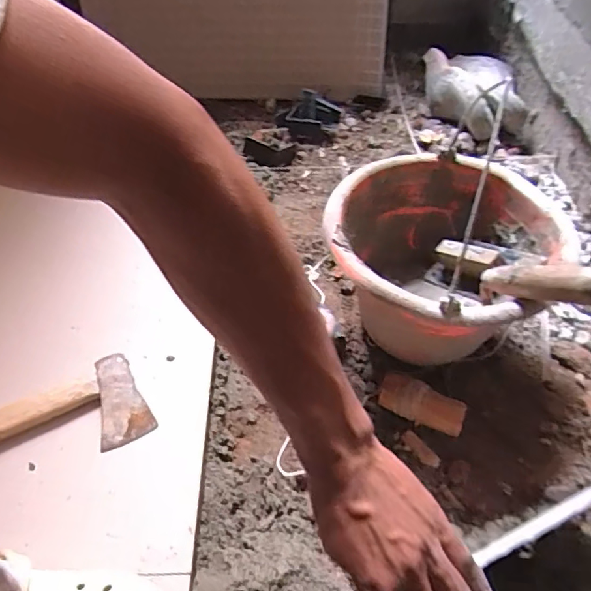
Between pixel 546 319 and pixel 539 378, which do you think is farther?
pixel 546 319

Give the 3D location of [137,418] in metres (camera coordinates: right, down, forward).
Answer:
(-0.164, 0.127, 0.514)

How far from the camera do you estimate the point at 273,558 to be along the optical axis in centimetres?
44.6

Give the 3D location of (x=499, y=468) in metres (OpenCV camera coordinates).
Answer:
(0.211, 0.179, 0.515)

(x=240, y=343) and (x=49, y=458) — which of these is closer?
(x=240, y=343)

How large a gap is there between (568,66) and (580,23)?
61mm

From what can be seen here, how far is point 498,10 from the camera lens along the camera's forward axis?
89.2 cm

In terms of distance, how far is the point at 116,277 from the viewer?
0.608 metres

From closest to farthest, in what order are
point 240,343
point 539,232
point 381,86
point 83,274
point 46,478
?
1. point 240,343
2. point 46,478
3. point 539,232
4. point 83,274
5. point 381,86

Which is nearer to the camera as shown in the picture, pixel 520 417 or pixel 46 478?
pixel 46 478

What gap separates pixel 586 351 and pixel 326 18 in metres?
0.720

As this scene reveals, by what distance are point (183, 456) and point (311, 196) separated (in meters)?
0.476

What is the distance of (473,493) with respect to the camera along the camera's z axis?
0.498 m

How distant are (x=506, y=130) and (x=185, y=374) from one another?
67.6 centimetres

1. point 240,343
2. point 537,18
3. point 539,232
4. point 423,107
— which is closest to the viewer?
point 240,343

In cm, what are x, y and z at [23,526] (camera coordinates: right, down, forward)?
(-25.0, 21.2, 45.6)

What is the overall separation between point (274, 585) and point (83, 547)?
174 mm

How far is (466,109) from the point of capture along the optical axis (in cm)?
86.9

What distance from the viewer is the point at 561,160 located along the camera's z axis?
0.767 m

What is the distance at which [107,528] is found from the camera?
453 millimetres

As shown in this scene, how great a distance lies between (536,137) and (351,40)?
39.2cm

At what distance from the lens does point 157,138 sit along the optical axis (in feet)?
0.716

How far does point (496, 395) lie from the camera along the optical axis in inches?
22.30
